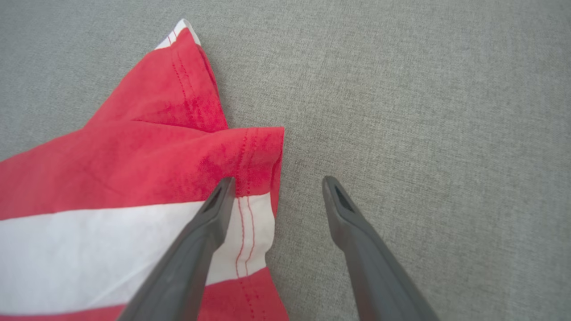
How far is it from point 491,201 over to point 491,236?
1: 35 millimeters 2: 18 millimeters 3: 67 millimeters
2
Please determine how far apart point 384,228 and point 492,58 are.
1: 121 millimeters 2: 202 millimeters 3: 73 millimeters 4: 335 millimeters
1
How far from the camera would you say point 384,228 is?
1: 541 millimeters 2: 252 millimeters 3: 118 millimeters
3
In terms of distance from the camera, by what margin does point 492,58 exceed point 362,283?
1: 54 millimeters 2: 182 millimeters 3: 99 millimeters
1
